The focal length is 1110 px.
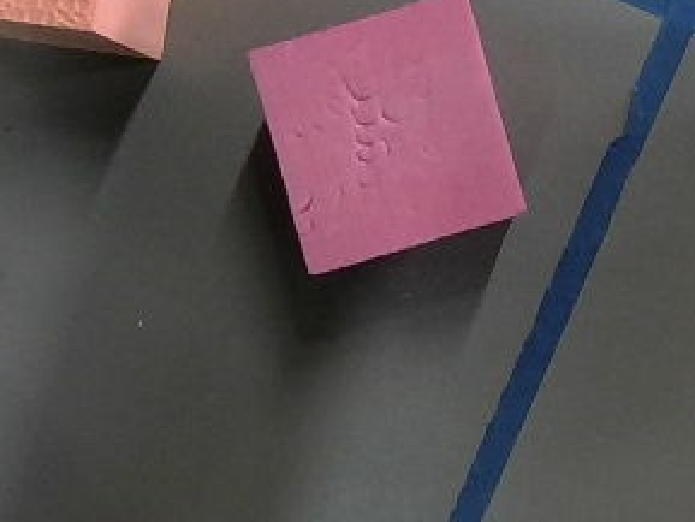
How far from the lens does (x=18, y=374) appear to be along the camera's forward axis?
36.6 cm

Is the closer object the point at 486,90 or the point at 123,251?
the point at 486,90

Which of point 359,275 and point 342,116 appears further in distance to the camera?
point 359,275

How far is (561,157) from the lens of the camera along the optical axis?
1.121ft

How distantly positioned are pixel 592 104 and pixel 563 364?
0.269 ft

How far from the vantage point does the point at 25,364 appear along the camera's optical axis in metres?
0.36

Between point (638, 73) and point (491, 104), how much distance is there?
0.08 meters

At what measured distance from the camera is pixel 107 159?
1.172ft

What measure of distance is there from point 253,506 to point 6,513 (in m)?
0.08

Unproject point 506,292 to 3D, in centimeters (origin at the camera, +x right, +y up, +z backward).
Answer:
(5.0, -1.0, -34.7)

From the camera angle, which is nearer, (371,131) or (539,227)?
(371,131)

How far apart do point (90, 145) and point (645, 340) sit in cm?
18.6

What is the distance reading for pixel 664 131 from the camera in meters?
0.34

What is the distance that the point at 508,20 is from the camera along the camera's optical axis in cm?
34.0

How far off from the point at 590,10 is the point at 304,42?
0.333 ft

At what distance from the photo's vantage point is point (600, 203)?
0.34 meters

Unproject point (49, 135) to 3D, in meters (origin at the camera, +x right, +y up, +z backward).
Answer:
(-0.094, 0.040, -0.359)

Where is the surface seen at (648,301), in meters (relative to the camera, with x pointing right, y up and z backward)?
(0.094, -0.013, -0.342)

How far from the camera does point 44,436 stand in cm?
36.6

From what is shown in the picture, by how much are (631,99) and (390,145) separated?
0.307 feet

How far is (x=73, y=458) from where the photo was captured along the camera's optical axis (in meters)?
0.37
